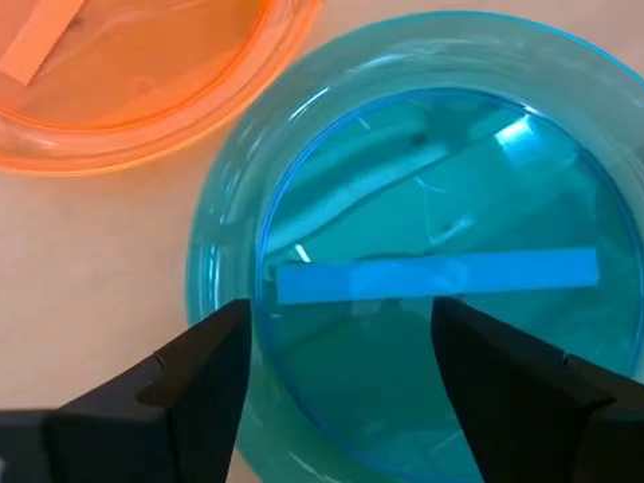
Let me check the distance from the orange plate at <89, 81> to the point at <3, 102>. Report lengths in millimetres. Answer: 28 mm.
What is the distance between the camera and the point at <471, 34> in millimetres? Answer: 142 mm.
Give me the depth of the orange plate at <89, 81>. Report lengths in millimetres. Answer: 135 mm.
